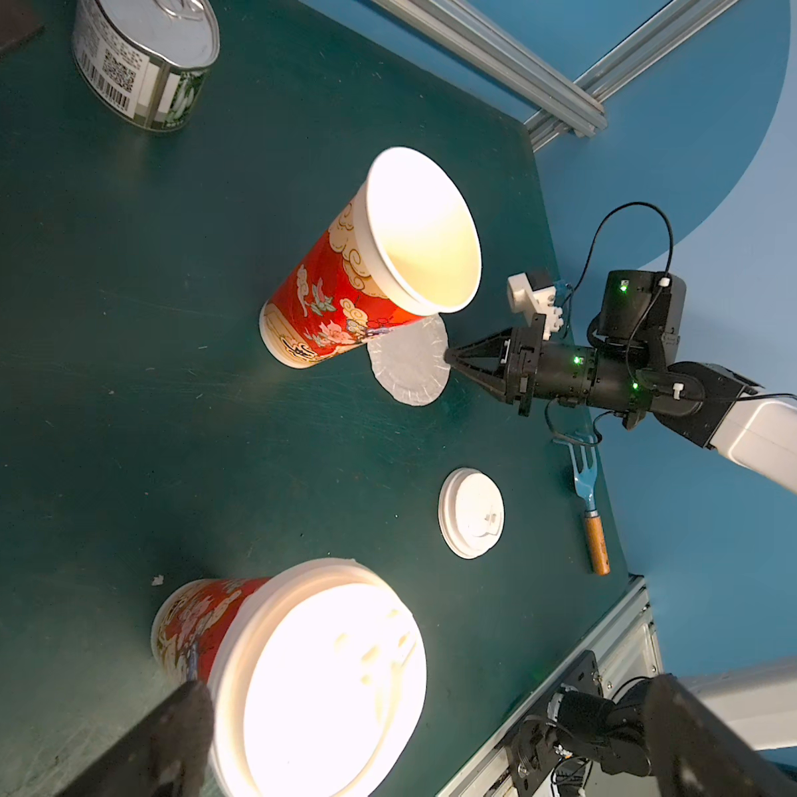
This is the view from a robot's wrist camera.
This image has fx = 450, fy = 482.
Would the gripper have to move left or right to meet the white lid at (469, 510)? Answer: Right, as far as I can tell.
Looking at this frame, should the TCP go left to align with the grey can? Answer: Yep.
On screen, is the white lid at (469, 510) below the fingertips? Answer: Nope.
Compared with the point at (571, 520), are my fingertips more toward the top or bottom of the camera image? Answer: The fingertips are nearer the bottom of the camera image than the point at (571, 520).
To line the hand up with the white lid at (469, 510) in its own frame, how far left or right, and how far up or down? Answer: Move the gripper 4.3 cm right and 19.6 cm down.
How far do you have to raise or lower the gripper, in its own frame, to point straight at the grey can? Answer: Shift 15.9 cm up to line up.
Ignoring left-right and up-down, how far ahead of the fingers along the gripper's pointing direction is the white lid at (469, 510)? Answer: I'd say 31.9 cm.
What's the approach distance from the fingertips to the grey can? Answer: 27.4 cm or so.
